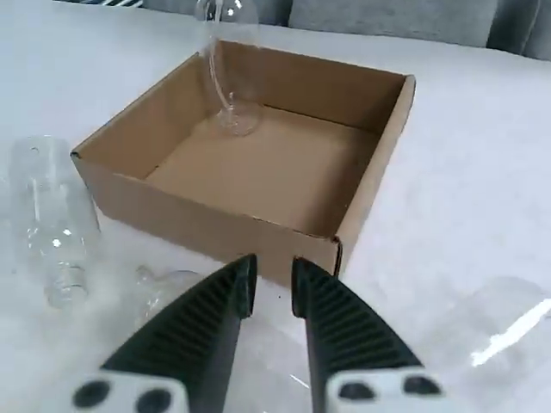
Query: If I'm looking through this camera, how far away is the spot at pixel (291,162)?
(a) 51.3 cm (b) 28.6 cm (c) 16.0 cm (d) 91.7 cm
Result: (b)
Query: Which of the uncapped bottle @ (47,216) and the spot at pixel (320,370) is at the front, depth-wise?
(a) the uncapped bottle @ (47,216) (b) the spot at pixel (320,370)
Result: (b)
Query: ok so the spot at pixel (318,68) and the spot at pixel (50,323), which one is further away from the camera in this shot
(a) the spot at pixel (318,68) (b) the spot at pixel (50,323)
Result: (a)
Query: Less than 60 cm from the camera: is that where the spot at pixel (277,174) is?
(a) Yes (b) No
Result: (a)
